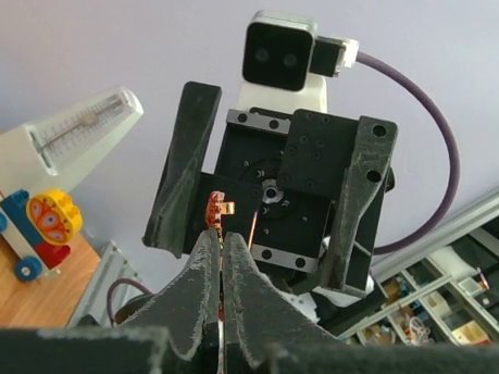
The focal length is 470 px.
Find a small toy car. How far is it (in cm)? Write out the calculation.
Pixel: (37, 221)
Endpoints: (10, 195), (62, 260)
Span in the image = sqrt((62 - 10)^2 + (260 - 195)^2) = 83 px
Actual span ≈ 9.4 cm
Depth = focal length * actual span / span in the image = 470 * 9.4 / 83 = 53.2 cm
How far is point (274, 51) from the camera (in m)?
0.291
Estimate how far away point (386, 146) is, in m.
0.256
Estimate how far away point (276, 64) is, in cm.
29.5
